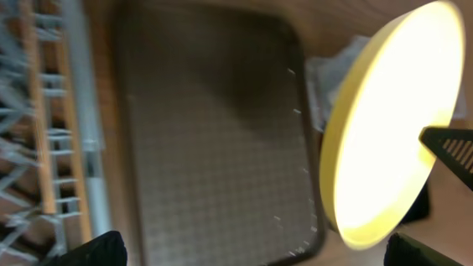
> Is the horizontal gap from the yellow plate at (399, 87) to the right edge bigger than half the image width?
no
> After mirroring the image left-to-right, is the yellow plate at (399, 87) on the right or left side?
left
